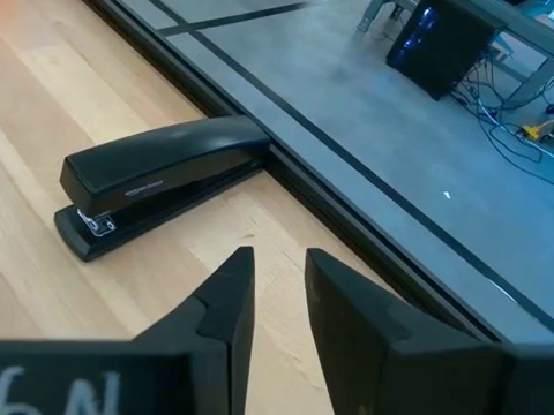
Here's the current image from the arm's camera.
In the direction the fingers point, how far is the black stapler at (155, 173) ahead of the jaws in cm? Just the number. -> 10.6
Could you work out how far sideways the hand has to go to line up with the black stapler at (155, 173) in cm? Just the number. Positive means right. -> -6.1
